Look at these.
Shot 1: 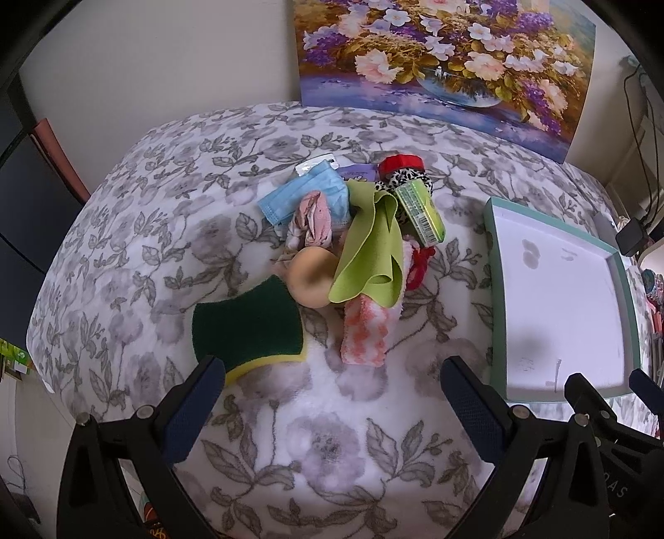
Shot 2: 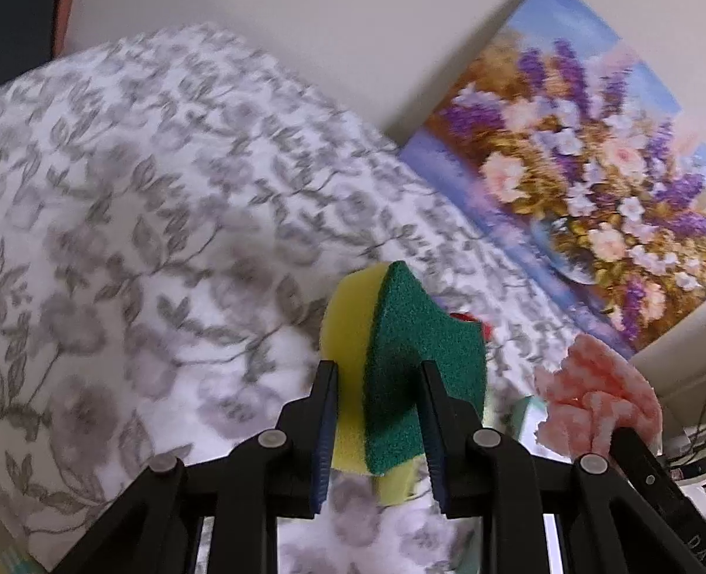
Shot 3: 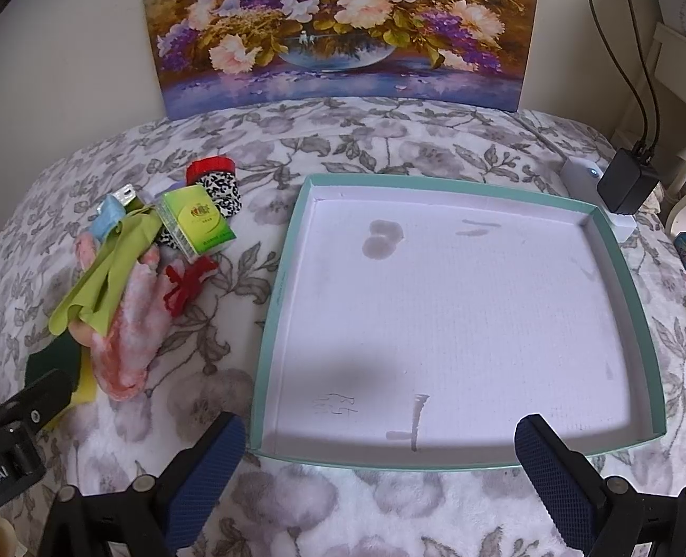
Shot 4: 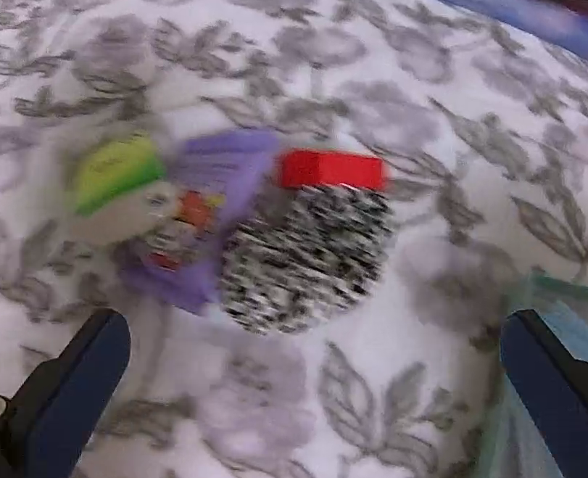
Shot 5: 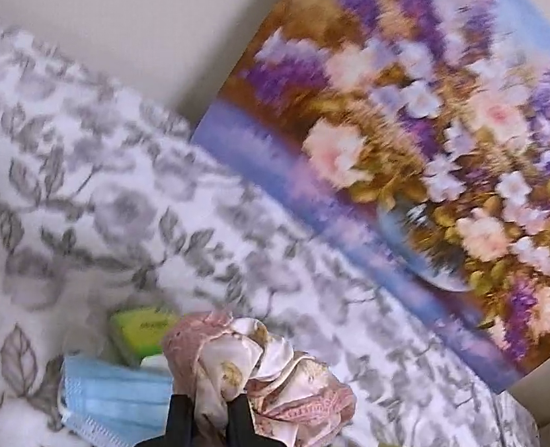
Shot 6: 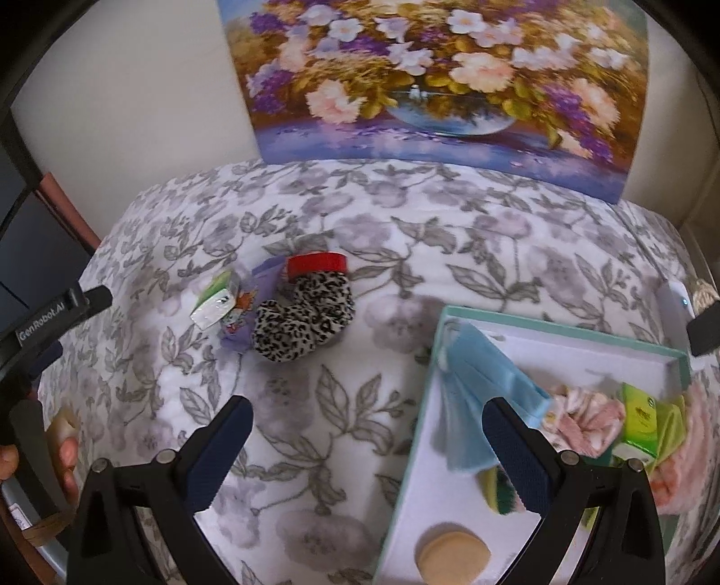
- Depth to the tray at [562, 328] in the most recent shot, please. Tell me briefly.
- Depth: 0.179 metres.
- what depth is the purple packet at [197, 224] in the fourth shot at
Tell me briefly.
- The depth is 0.203 metres.
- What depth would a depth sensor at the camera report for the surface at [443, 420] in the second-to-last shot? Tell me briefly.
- The surface at [443, 420] in the second-to-last shot sits about 0.418 metres away.
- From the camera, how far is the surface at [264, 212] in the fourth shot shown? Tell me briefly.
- Roughly 0.229 metres.
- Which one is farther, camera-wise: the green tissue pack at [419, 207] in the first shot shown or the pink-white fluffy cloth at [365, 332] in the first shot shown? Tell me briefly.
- the green tissue pack
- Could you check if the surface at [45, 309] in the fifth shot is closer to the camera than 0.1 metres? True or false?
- False.
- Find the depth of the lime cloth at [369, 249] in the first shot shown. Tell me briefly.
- Estimated at 0.162 metres.
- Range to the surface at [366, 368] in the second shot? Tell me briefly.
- Maybe 0.107 metres.
